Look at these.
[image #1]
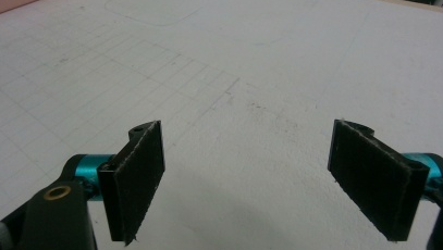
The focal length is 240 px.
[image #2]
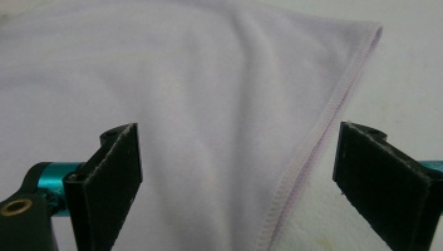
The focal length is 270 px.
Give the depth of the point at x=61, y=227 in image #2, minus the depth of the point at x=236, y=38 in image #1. -14.7 cm
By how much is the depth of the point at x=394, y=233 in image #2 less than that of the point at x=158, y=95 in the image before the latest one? 14.6 cm
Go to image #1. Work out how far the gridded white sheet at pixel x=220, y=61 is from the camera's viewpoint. around 25.3 cm
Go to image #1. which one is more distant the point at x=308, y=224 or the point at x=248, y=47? the point at x=248, y=47
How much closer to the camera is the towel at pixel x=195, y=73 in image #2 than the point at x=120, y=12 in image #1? 11.9 cm
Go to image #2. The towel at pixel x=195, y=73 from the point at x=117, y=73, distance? around 6.8 cm
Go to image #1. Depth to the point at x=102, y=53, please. around 27.0 cm
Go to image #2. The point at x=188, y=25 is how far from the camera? around 27.2 cm
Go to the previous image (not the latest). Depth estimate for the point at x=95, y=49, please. around 27.7 cm
